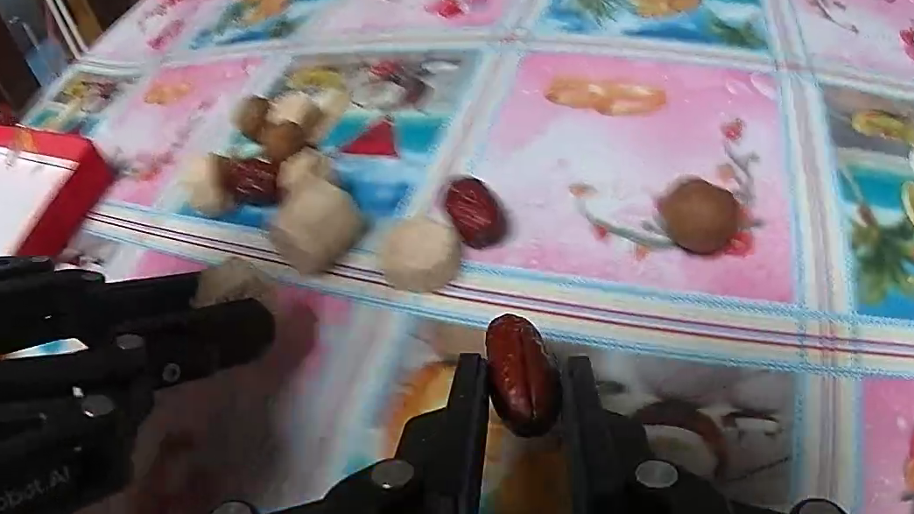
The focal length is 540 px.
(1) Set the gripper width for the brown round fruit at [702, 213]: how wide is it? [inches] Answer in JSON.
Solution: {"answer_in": 1.0}
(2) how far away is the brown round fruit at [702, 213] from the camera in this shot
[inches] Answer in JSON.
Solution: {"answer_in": 6.4}
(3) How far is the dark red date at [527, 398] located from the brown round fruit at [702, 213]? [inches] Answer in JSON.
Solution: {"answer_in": 3.3}
